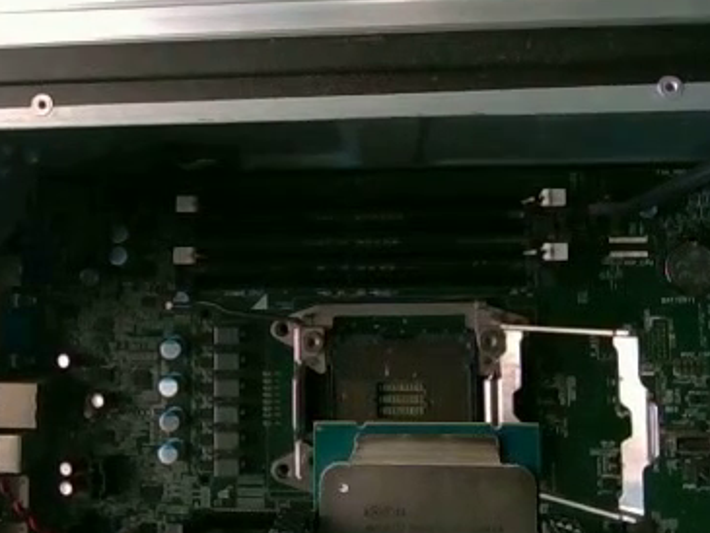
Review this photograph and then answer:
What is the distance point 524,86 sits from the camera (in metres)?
0.164

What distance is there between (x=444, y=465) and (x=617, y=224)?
0.186 m

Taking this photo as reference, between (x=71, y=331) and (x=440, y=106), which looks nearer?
(x=440, y=106)

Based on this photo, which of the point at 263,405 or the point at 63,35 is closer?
the point at 263,405

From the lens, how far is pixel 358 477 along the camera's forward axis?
155mm

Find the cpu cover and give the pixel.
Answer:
(625, 425)

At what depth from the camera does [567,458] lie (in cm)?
30.9

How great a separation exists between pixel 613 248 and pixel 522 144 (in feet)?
0.216

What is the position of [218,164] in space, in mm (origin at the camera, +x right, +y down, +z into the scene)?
(-54, -41, 306)

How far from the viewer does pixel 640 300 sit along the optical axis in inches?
12.13

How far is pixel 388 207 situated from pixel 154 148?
94mm

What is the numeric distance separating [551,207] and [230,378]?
141 mm

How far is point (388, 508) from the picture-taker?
0.508ft

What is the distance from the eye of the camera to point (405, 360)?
31.0 cm

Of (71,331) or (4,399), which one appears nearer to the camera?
(4,399)

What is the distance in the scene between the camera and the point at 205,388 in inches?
12.42

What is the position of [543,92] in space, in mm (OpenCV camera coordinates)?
(40, -37, 164)

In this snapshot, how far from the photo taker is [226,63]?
0.166 m
